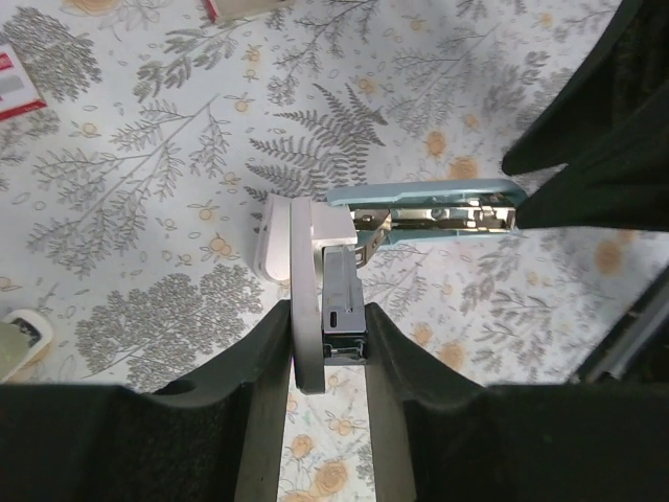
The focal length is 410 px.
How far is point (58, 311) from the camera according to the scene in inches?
10.84

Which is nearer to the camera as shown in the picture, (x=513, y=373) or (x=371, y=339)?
(x=371, y=339)

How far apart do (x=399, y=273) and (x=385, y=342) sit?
26.1cm

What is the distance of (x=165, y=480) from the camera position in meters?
0.04

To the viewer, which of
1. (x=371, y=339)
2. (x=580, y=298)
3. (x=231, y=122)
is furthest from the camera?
(x=580, y=298)

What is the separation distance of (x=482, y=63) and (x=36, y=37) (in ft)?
1.18

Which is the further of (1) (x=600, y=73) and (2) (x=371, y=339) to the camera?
(1) (x=600, y=73)

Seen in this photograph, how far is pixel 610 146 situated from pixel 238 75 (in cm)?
25.8

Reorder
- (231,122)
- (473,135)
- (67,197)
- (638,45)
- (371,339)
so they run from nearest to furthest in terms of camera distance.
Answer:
(371,339) < (638,45) < (67,197) < (231,122) < (473,135)

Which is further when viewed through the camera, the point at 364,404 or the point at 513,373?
the point at 513,373

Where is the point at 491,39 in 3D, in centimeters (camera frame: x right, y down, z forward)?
(14.9, -20.9, 38.8)

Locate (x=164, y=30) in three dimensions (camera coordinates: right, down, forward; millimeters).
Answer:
(-126, -165, 295)

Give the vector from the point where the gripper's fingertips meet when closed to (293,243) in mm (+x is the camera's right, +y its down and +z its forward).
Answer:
(-13, -24, 9)

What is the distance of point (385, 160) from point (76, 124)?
23.4cm

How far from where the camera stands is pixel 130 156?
289 mm

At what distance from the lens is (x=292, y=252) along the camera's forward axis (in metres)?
0.15

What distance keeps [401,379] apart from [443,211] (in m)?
0.14

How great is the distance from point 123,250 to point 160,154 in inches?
2.93

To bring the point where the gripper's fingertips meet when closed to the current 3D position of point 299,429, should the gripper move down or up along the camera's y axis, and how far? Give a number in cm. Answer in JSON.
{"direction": "down", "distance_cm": 12.2}

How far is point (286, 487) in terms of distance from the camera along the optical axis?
1.075 ft

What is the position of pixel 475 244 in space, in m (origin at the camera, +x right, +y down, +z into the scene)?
(0.131, -0.012, 0.384)

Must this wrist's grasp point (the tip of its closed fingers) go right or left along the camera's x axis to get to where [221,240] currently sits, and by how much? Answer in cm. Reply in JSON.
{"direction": "left", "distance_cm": 8.4}

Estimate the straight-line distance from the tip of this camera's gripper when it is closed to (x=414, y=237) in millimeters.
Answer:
78

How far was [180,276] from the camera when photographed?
0.30 m

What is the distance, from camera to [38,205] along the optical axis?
271 mm

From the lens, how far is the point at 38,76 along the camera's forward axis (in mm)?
270

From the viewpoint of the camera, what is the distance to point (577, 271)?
42.5cm
